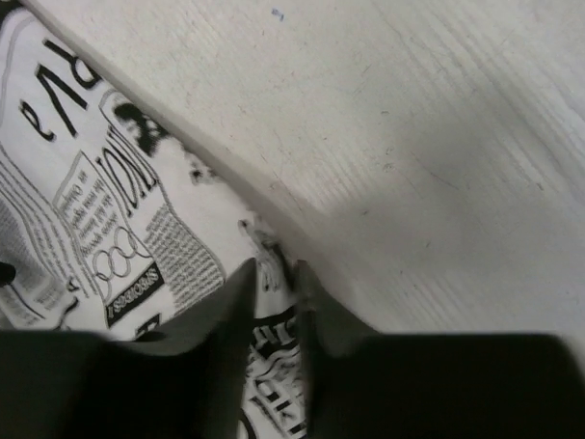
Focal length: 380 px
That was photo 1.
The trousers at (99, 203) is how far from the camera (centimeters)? 22.9 cm.
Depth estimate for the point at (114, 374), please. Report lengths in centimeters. 3.4 cm.
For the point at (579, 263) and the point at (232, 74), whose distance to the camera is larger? The point at (232, 74).
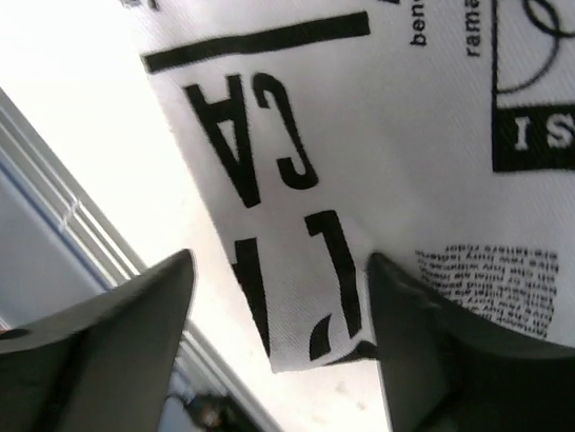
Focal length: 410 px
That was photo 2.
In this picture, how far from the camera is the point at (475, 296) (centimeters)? 13.5 cm.
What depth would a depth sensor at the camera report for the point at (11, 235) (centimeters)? 42.2 cm.
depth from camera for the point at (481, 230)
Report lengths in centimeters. 12.6 cm.
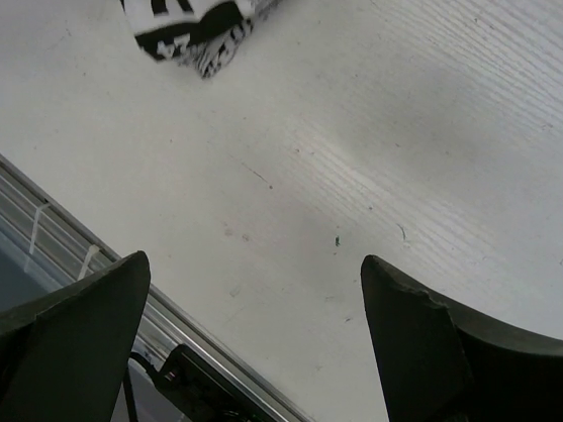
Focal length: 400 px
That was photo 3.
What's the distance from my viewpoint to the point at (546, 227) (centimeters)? 23.1 cm.
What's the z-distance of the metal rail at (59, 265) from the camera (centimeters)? 41.5 cm.
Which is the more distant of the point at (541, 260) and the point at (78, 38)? The point at (78, 38).
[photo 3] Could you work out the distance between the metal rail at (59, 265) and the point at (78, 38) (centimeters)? 23.3 cm.
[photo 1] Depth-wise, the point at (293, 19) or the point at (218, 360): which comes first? The point at (218, 360).
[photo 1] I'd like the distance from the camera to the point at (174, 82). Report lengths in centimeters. 19.4 cm.
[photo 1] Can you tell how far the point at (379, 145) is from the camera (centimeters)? 16.0 cm.
